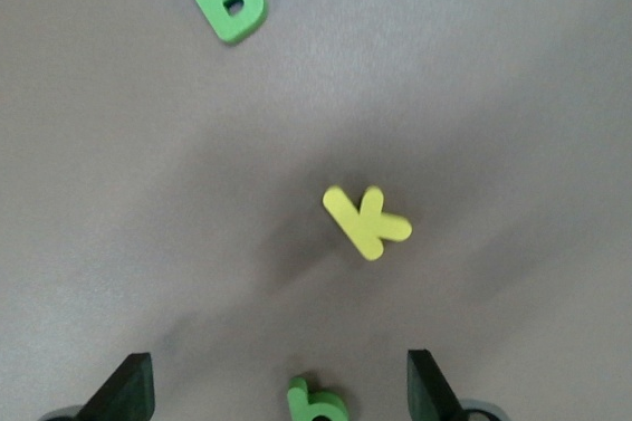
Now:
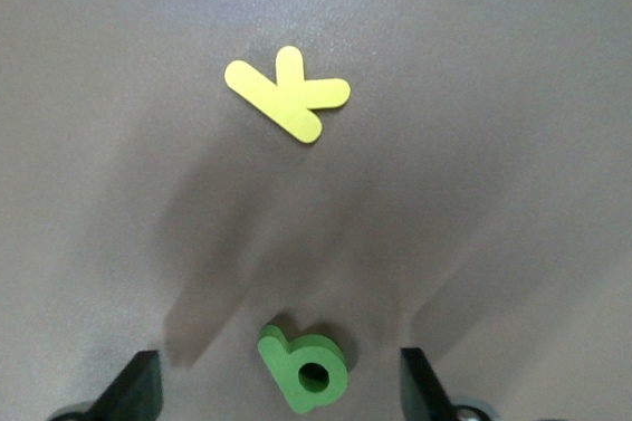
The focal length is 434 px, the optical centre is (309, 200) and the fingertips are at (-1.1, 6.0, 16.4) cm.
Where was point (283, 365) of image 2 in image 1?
[302, 412]
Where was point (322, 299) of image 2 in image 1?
[342, 366]
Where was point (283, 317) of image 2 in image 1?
[311, 374]
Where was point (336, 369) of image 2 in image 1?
out of view
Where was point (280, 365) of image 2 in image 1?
[299, 411]
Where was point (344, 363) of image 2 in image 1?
out of view
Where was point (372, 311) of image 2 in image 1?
[378, 381]
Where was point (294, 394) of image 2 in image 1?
out of view
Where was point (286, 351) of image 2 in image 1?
[307, 401]
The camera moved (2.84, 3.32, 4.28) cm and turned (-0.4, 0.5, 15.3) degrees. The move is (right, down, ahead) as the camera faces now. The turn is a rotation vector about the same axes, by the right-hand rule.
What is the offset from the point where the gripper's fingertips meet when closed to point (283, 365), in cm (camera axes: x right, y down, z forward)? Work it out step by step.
Same point in image 1: (302, 412)
Lens distortion: small
Without the rotation = (302, 412) rotated by (0.4, -0.5, -15.3) degrees = (354, 403)
Shift in x = 354 - 283 = 71 px
Pixels from centre = 354 - 309 = 45 px
Depth = (focal length * move right - pixels from centre * move ahead) / shift = (434 * 2.84 - 45 * 4.28) / 71 = (1232.56 - 192.6) / 71 = 1039.96 / 71 = 14.6 cm
Right of the camera = (x - centre x) * depth / focal length = (283 - 309) * 14.6 / 434 = -0.9 cm
Down from the camera = (y - centre y) * depth / focal length = (365 - 200) * 14.6 / 434 = 5.6 cm
From the fingertips = (right, down, depth) - fingertips = (-0.9, 5.6, 14.6) - (-1.1, 6.0, 16.4) = (0.2, -0.4, -1.8) cm
Between the fingers? yes
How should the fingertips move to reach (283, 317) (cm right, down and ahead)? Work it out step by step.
Same point in image 1: (311, 374)
Lens distortion: small
Without the rotation = (311, 374) rotated by (0.4, -0.5, -15.3) degrees = (353, 364)
Shift in x = 353 - 283 = 70 px
Pixels from centre = 353 - 309 = 44 px
Depth = (focal length * move right - pixels from centre * move ahead) / shift = (434 * 2.84 - 44 * 4.28) / 70 = (1232.56 - 188.32) / 70 = 1044.24 / 70 = 14.9 cm
Right of the camera = (x - centre x) * depth / focal length = (283 - 309) * 14.9 / 434 = -0.9 cm
Down from the camera = (y - centre y) * depth / focal length = (317 - 200) * 14.9 / 434 = 4.0 cm
From the fingertips = (right, down, depth) - fingertips = (-0.9, 4.0, 14.9) - (-1.1, 6.0, 16.4) = (0.2, -2.0, -1.5) cm
Between the fingers? no
